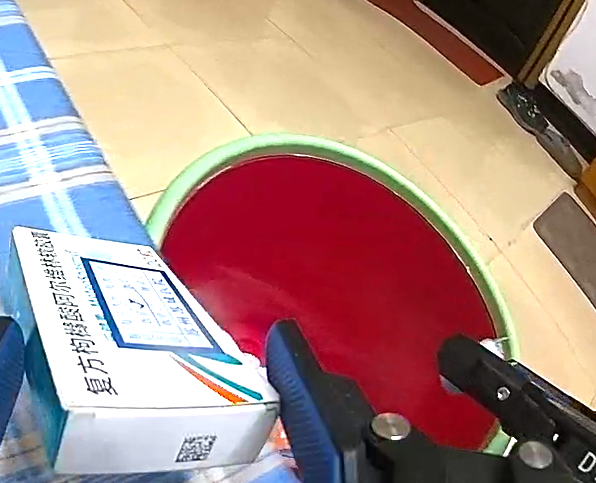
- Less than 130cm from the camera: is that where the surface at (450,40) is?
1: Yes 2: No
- 2
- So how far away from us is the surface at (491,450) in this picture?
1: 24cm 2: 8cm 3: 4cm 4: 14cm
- 1
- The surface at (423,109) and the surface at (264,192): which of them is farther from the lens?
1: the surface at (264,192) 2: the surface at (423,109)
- 2
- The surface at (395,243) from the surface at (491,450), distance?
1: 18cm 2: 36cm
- 1
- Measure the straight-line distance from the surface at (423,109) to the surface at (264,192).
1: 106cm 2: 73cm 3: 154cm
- 3
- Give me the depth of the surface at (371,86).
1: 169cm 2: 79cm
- 1
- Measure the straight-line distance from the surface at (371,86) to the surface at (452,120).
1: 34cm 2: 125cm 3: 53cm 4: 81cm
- 1
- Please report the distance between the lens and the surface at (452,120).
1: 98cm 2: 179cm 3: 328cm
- 2
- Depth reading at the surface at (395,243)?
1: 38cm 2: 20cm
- 1
